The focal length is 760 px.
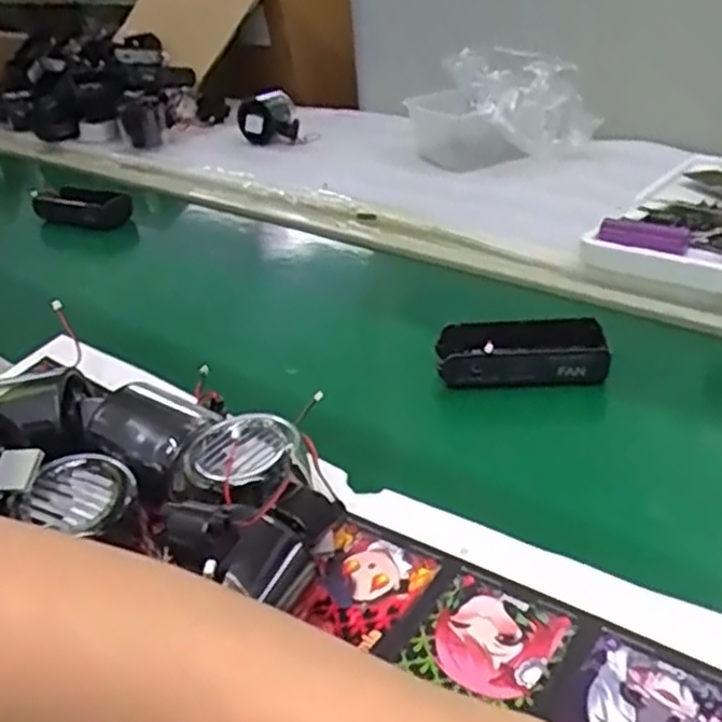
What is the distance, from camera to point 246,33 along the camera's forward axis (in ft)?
3.404

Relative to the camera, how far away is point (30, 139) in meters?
1.057

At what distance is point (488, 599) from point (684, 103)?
4.012 ft

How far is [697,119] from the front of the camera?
4.327ft

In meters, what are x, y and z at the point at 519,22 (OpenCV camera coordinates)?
(0.228, -0.486, 1.082)

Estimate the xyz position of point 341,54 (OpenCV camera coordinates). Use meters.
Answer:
(-0.031, -0.471, 1.160)

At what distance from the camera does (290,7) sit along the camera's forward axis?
1048 millimetres

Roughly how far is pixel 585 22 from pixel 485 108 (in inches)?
19.97

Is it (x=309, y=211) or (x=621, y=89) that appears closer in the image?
(x=309, y=211)

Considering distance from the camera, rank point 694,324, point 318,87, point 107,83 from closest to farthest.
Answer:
1. point 694,324
2. point 107,83
3. point 318,87

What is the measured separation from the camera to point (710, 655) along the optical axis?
29.2 centimetres

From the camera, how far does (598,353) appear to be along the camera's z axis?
46.6 centimetres

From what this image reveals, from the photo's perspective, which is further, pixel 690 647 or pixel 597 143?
pixel 597 143

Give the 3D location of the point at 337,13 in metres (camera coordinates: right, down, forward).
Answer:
(-0.034, -0.513, 1.115)

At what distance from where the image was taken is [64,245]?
0.806 metres

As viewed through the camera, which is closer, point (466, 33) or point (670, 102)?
point (466, 33)

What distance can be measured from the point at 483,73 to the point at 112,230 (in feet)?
1.375

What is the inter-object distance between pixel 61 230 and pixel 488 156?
0.468 meters

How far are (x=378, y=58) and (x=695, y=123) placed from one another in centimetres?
65.5

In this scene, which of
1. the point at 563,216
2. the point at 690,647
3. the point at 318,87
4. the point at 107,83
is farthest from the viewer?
the point at 318,87

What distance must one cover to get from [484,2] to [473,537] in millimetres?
880

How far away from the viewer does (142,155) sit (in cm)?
95.8

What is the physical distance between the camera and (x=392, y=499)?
0.388 m
